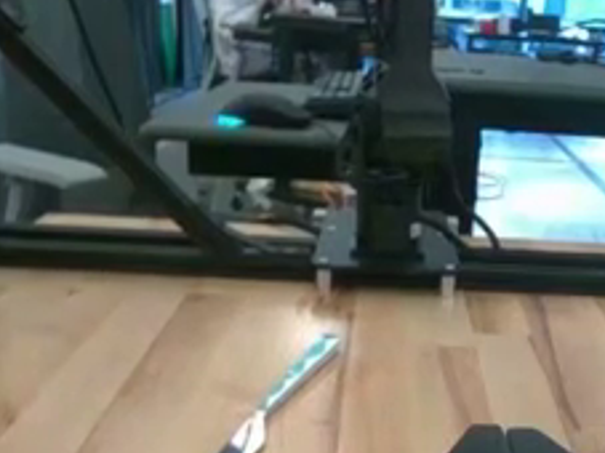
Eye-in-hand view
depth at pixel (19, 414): 52.7 centimeters
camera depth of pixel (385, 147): 72.2 centimeters
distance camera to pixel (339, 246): 78.3 centimeters
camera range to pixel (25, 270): 78.2 centimeters
